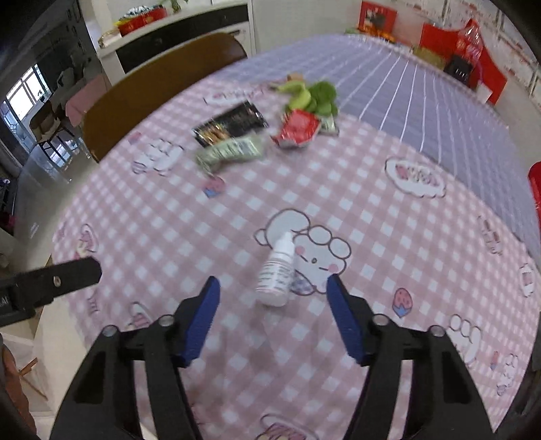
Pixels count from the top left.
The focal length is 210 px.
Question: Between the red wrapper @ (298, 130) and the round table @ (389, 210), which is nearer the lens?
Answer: the round table

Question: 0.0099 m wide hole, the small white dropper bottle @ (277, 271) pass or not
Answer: no

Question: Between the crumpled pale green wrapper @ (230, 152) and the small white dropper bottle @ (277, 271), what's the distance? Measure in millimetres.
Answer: 135 mm

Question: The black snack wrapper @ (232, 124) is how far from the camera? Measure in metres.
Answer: 0.220 m

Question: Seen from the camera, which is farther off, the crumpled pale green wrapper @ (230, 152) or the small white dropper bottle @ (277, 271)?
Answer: the crumpled pale green wrapper

